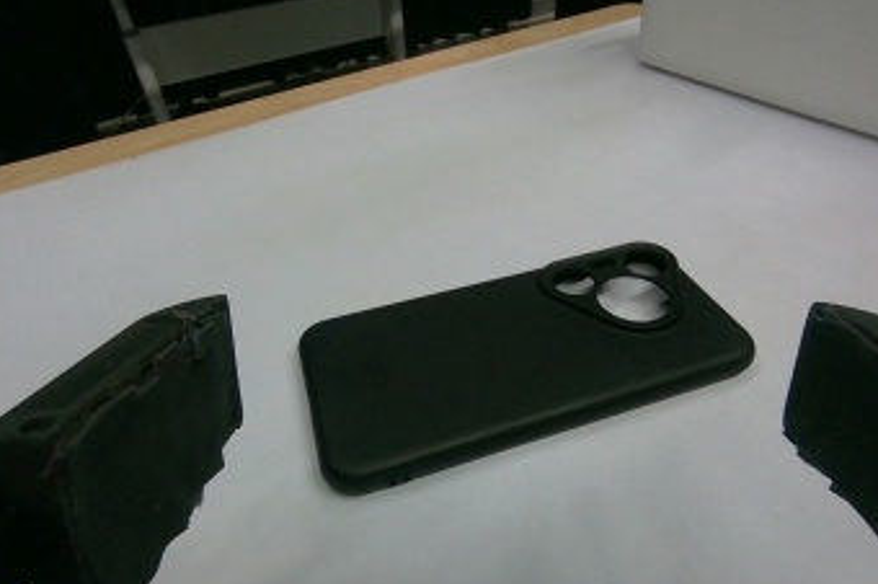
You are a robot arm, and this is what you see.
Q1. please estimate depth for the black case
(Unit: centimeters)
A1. Around 20.2 cm.

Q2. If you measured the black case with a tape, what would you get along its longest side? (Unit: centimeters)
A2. 16.0 cm end to end.

